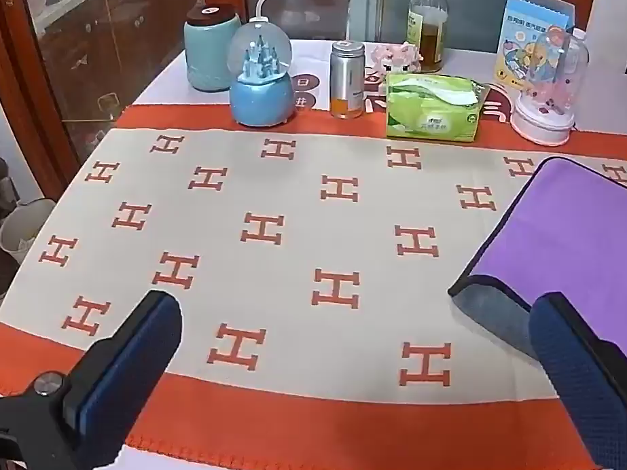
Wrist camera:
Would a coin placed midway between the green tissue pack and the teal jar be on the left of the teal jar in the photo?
no
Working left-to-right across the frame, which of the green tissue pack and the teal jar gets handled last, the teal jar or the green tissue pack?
the green tissue pack
